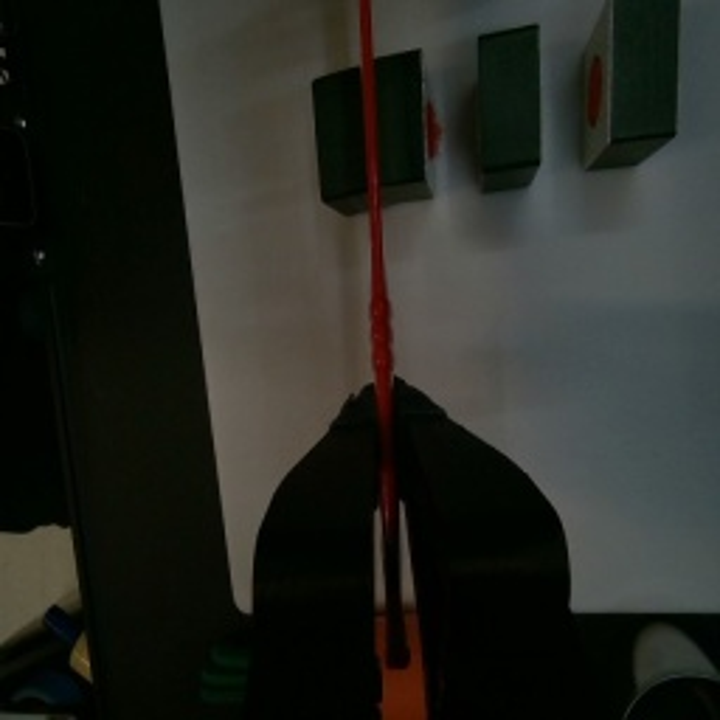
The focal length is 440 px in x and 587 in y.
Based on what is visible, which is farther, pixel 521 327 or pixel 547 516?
pixel 521 327

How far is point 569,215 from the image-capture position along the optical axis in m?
0.186

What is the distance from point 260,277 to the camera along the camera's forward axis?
8.86 inches

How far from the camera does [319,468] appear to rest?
0.092 m

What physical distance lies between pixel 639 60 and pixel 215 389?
21.3 centimetres

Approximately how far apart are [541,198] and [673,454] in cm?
10.0

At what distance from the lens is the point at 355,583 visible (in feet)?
0.232

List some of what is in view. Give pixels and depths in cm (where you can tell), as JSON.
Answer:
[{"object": "end block", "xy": [392, 130], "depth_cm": 16.0}, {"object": "knife", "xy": [381, 327]}]

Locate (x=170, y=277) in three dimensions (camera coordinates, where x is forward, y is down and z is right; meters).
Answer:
(0.238, -0.034, -0.105)

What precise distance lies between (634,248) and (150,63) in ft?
0.797

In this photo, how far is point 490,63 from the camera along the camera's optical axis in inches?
5.96

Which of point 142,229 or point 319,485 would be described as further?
point 142,229

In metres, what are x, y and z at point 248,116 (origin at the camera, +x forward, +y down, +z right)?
(0.217, -0.090, -0.057)

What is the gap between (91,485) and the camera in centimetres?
26.8

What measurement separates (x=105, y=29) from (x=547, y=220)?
0.237 metres

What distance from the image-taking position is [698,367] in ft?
0.591

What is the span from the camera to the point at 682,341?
0.593 ft
